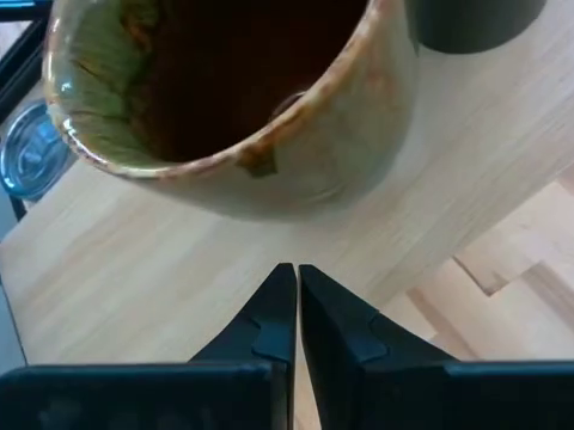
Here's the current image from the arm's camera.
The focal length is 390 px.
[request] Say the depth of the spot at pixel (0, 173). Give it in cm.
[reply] 36.2 centimeters
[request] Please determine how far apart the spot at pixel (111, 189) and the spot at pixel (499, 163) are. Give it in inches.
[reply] 8.5 inches
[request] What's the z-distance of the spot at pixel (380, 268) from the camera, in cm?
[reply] 17.5 centimeters
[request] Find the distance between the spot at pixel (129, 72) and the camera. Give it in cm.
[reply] 12.3 centimeters
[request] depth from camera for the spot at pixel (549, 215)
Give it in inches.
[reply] 11.0 inches
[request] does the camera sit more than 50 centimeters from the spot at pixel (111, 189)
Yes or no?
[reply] no
